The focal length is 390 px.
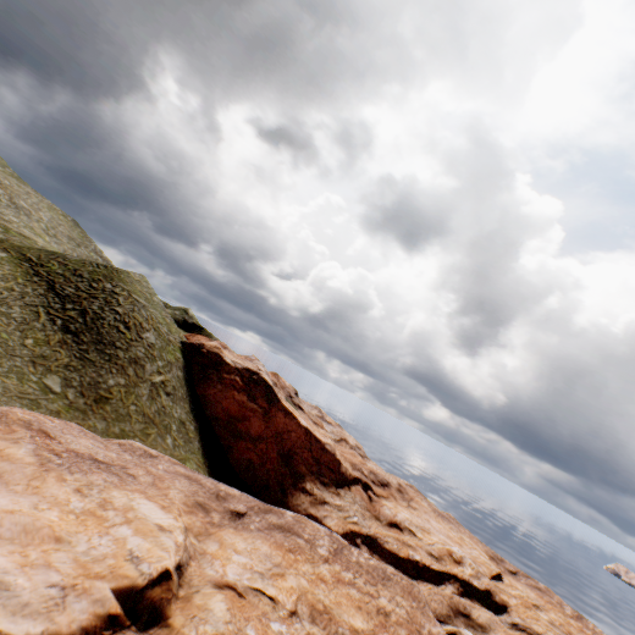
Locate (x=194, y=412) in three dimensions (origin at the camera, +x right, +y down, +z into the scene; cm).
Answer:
(-1193, 916, 3958)

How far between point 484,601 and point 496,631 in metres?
10.1

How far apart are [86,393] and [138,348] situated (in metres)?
7.42

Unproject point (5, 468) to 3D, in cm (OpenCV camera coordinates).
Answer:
(-1413, 679, 1894)

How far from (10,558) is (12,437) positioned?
24.7ft

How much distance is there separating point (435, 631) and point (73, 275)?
40131 mm

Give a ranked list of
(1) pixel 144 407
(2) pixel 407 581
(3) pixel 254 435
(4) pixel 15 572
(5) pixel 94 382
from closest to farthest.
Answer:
(4) pixel 15 572 → (2) pixel 407 581 → (5) pixel 94 382 → (1) pixel 144 407 → (3) pixel 254 435

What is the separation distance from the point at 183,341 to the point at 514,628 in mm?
41358

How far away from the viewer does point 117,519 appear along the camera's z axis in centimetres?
1968

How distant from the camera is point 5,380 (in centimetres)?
2552

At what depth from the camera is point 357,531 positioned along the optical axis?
3904cm

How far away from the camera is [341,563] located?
27.1 m

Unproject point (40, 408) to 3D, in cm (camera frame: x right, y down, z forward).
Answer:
(-1741, 566, 2598)

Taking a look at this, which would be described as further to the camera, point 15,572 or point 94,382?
point 94,382

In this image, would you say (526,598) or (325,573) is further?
(526,598)

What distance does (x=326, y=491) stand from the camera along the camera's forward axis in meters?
43.4

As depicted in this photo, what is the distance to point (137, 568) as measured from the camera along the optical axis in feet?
56.6

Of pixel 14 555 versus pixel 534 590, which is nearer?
pixel 14 555

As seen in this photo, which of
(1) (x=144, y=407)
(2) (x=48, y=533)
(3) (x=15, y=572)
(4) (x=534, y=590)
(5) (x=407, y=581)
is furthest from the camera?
(4) (x=534, y=590)

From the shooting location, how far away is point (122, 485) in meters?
22.4

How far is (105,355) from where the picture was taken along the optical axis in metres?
33.1

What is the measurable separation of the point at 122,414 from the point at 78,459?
897 centimetres

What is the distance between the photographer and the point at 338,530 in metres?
38.6
